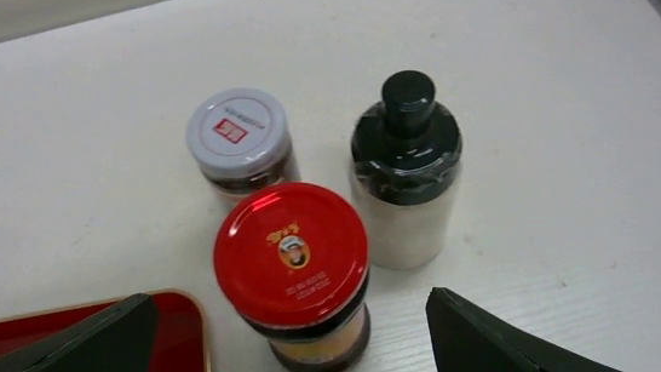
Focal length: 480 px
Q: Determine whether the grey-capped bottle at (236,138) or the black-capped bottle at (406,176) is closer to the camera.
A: Going with the black-capped bottle.
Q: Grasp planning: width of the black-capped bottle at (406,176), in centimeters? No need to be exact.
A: I'd say 6 centimeters.
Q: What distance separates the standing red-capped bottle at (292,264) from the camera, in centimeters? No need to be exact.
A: About 19 centimeters from the camera.
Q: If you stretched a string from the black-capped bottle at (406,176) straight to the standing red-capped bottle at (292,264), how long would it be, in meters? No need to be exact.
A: It comes to 0.08 meters.
